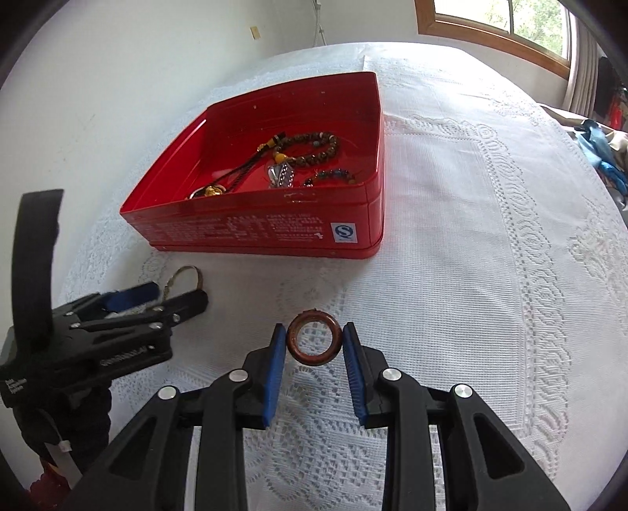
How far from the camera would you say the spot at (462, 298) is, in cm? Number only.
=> 13.6
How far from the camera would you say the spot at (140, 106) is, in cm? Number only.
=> 44.8
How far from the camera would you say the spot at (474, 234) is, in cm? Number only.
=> 15.6
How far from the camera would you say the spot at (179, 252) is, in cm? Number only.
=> 22.4
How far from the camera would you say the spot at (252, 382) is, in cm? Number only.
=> 7.6
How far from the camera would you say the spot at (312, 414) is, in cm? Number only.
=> 12.5
